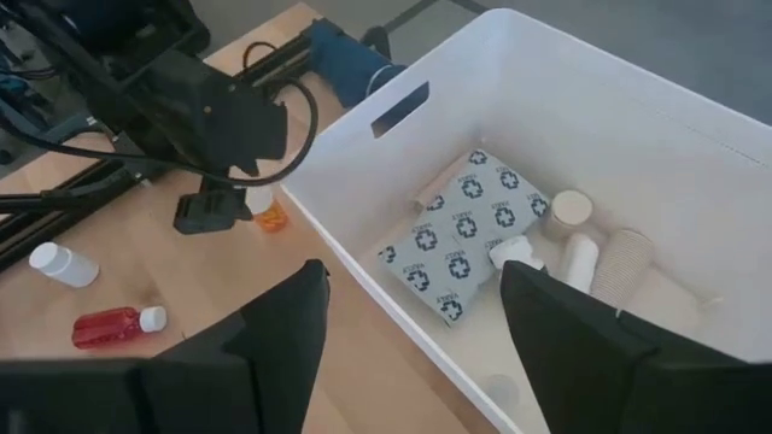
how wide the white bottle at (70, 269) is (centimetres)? roughly 4.0cm
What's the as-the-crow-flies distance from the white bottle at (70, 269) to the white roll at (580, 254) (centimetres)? roughly 63.5cm
